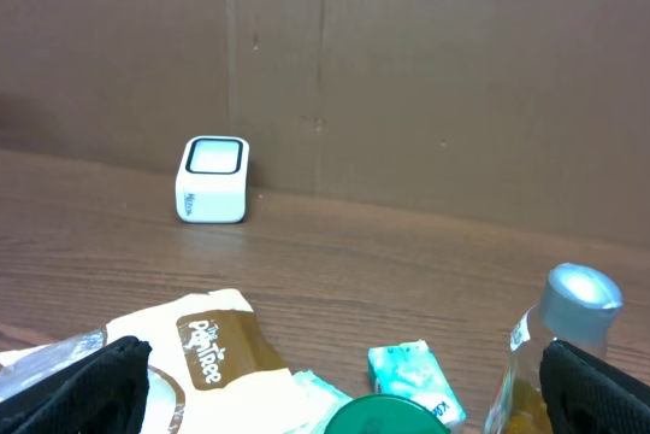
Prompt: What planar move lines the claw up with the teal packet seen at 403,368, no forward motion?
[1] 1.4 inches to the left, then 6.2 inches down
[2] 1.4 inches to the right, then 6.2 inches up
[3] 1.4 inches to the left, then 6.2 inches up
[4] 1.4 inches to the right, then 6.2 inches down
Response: [4]

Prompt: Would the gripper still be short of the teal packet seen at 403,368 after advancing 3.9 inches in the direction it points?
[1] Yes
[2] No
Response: [1]

